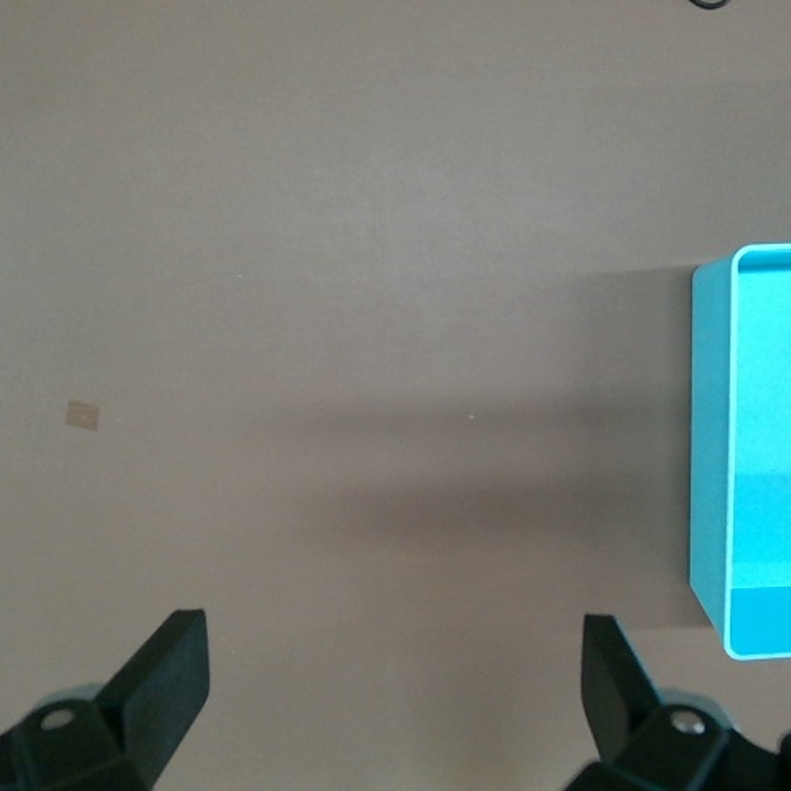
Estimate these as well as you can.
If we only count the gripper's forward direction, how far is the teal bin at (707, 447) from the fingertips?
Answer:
approximately 14.2 inches
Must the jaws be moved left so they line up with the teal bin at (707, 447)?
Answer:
no
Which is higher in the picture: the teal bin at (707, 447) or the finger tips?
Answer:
the teal bin at (707, 447)
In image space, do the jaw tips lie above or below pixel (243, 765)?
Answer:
above
